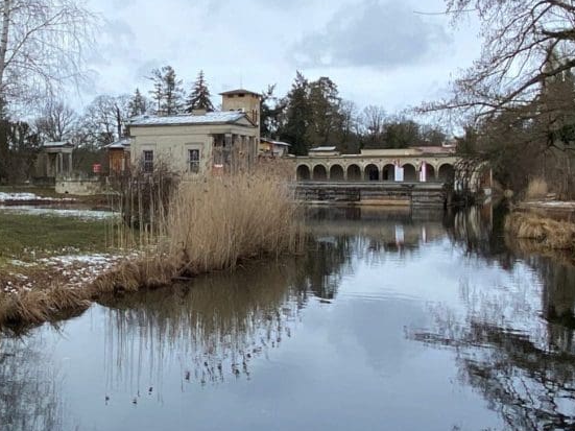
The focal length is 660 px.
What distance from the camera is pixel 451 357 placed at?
26.0ft

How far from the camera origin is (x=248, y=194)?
15.2 metres

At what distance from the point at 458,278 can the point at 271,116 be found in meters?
54.2

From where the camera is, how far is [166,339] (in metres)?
8.15

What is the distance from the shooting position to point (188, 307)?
10083 mm

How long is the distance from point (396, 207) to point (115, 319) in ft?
110

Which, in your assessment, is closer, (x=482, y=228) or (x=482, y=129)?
(x=482, y=129)

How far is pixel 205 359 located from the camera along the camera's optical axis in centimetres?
743

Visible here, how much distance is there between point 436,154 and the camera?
55.0 meters

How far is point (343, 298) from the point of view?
1133cm

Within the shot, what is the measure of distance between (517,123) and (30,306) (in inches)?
529

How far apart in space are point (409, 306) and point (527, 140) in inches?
384

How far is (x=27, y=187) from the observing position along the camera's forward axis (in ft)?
122

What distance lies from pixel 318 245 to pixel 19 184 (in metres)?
27.4

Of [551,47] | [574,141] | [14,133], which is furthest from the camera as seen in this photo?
[14,133]

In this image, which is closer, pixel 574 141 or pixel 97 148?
pixel 574 141

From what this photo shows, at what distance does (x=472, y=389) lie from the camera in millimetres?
6767

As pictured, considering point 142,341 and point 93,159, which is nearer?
point 142,341

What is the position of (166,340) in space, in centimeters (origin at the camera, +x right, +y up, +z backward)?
(-150, -154, -810)

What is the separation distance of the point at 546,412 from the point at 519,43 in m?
9.25

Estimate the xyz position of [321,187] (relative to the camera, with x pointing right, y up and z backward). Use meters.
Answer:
(2.25, 1.98, -45.85)

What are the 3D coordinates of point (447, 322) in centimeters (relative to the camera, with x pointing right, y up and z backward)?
(220, -149, -977)

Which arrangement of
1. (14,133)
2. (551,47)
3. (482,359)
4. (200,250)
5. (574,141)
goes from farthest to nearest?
1. (14,133)
2. (574,141)
3. (551,47)
4. (200,250)
5. (482,359)
